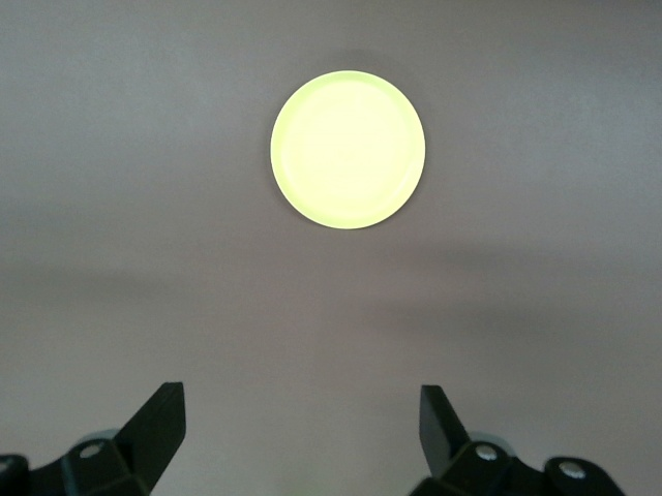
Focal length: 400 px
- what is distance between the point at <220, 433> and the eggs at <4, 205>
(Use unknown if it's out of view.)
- unknown
